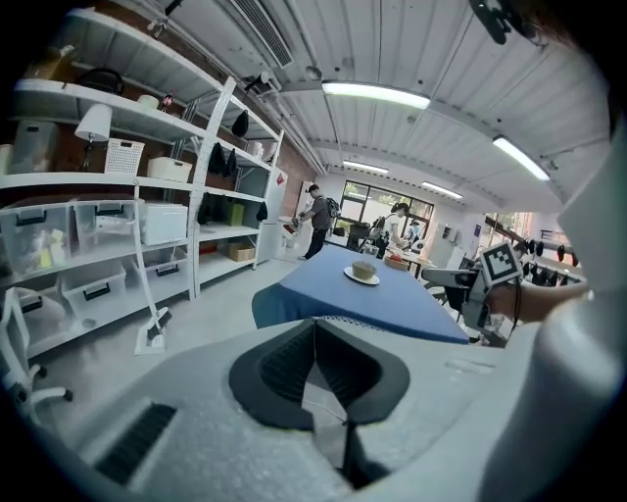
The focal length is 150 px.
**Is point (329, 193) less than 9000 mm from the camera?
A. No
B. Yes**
B

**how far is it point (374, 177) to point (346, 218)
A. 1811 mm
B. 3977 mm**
A

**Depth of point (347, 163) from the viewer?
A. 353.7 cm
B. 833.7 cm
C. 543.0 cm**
A

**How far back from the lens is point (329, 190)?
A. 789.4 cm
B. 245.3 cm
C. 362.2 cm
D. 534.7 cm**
D

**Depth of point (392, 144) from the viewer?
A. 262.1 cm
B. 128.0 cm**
A

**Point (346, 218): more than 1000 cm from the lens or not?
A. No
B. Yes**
A

